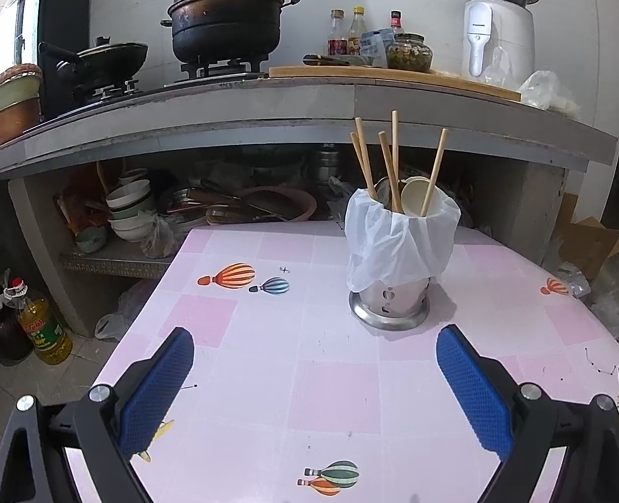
| distance from camera to pixel x=422, y=371 | 32.7 centimetres |
| pixel x=340, y=502 camera range | 20.2 centimetres |
| spatial distance pixel x=413, y=129 to pixel x=453, y=229 | 20.6 centimetres |
